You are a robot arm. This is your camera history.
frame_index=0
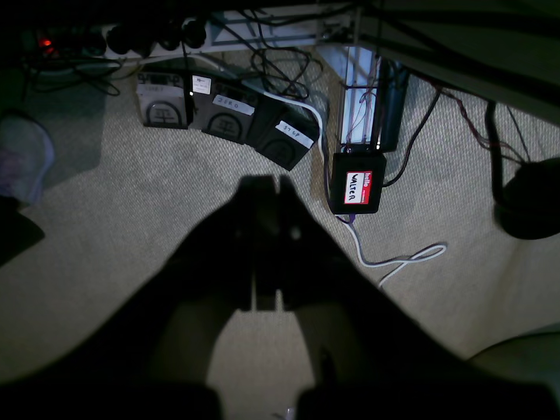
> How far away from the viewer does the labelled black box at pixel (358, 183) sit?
Estimated at 57.9 cm.
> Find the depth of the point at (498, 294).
I'd say 83.5 cm.
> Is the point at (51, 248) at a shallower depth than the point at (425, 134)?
no
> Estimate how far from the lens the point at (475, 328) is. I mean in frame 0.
Approximately 90.5 cm.
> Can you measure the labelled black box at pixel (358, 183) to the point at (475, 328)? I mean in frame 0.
Straight line: 64.2 cm.
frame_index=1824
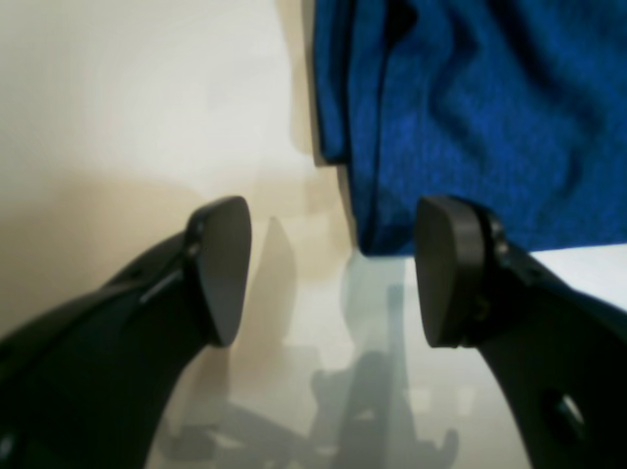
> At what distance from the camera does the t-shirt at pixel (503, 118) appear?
I'd say 14.0 cm.
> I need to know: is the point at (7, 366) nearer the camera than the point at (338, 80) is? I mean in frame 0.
no
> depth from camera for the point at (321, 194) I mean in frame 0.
Looks like 67.4 cm.
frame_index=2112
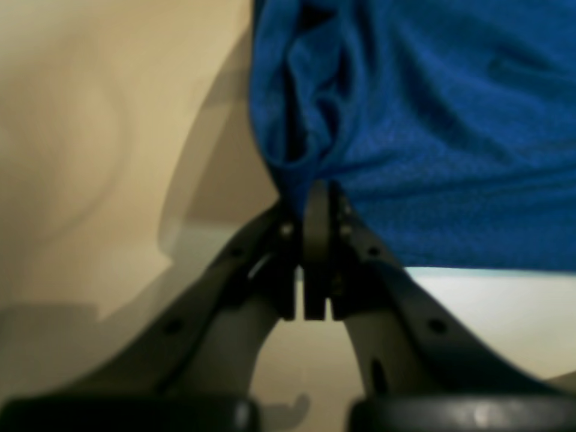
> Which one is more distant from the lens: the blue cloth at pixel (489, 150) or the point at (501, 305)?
My answer is the point at (501, 305).
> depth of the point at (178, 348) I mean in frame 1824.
It's roughly 8.3 cm from the lens.
